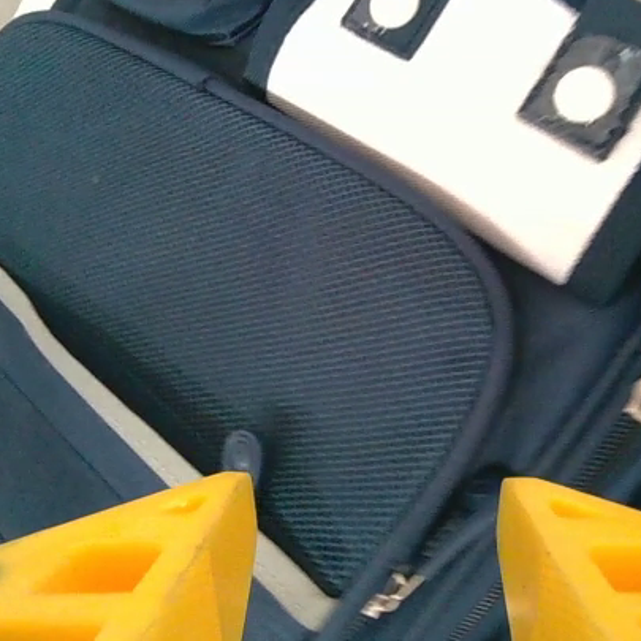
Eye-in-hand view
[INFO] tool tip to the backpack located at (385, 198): 0.091 meters
